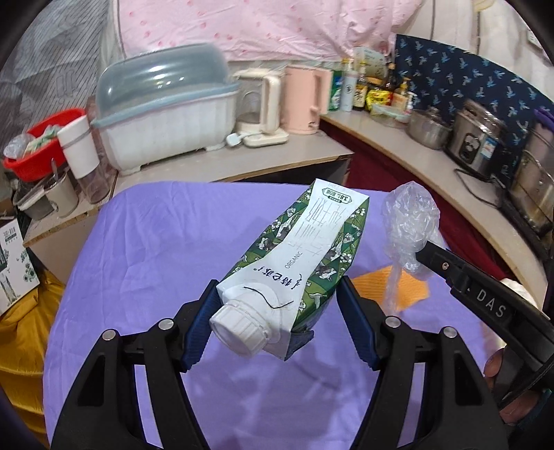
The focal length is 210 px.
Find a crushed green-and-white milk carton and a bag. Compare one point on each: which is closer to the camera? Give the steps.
Crushed green-and-white milk carton: at (304, 252), depth ~ 12.1 cm
Bag: at (410, 221), depth ~ 14.6 cm
Depths: 12.1 < 14.6
Closer to the camera: crushed green-and-white milk carton
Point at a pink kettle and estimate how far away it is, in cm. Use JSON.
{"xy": [304, 100], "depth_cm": 60.6}
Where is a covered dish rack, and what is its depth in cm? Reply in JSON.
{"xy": [166, 114], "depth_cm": 40.2}
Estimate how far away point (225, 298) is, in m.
0.098
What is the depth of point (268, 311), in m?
0.089
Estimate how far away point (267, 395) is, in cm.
16.2
